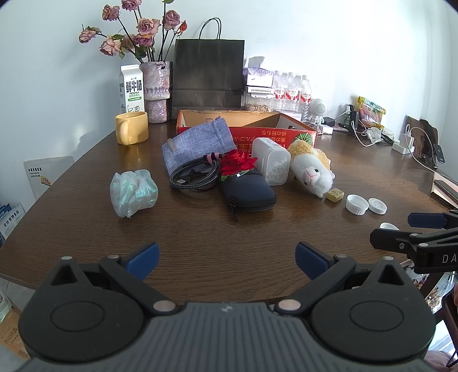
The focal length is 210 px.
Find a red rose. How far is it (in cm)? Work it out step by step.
Pixel: (237, 160)
Edge pixels: (233, 149), (240, 171)
Span in pixels = sqrt((240 - 233)^2 + (171 - 149)^2) = 23 px
Real span: about 3.6 cm
Depth = focal length * real span / span in pixels = 210 * 3.6 / 23 = 32.9 cm
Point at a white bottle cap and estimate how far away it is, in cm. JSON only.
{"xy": [377, 205], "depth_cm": 31.1}
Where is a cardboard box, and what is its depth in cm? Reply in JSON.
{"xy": [245, 119], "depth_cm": 65.0}
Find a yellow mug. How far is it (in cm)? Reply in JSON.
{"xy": [131, 124], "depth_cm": 50.2}
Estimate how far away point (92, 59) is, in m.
0.66
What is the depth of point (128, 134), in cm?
51.1
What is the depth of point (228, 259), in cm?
22.3
